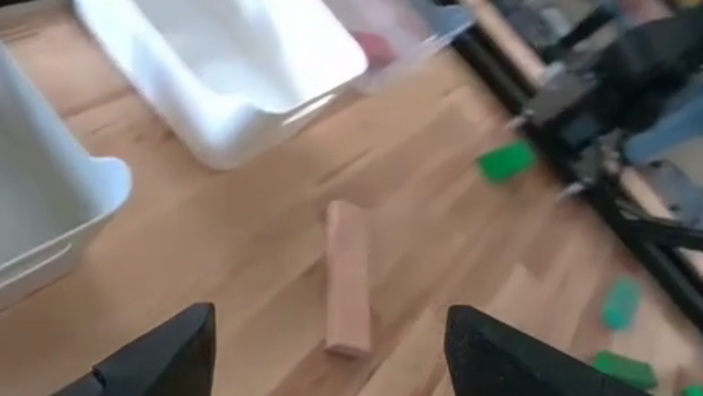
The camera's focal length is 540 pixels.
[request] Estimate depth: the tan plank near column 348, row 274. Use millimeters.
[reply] 392 millimeters
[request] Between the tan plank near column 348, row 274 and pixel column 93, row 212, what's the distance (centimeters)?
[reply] 18.3 centimeters
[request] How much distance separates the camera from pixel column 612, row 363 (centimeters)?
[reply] 52.9 centimeters
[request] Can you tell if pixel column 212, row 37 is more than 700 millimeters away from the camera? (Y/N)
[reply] N
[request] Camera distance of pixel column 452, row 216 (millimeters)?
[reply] 525 millimeters
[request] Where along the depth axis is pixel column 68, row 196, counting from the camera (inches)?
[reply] 11.4 inches
